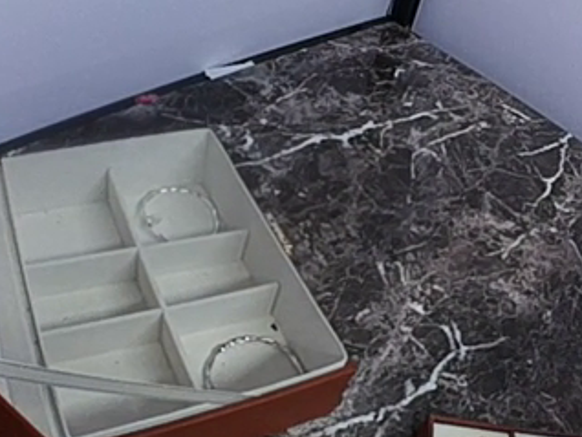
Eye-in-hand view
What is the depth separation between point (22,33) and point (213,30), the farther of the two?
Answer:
Roughly 16.9 centimetres.
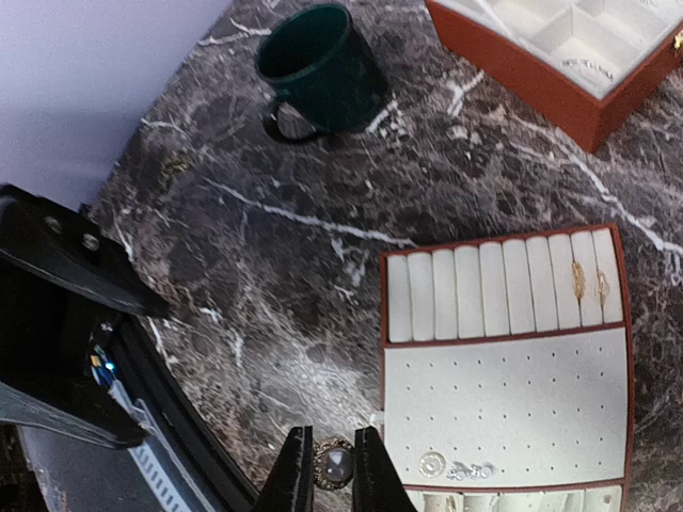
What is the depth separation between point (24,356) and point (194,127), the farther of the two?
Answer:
Roughly 31.8 centimetres.
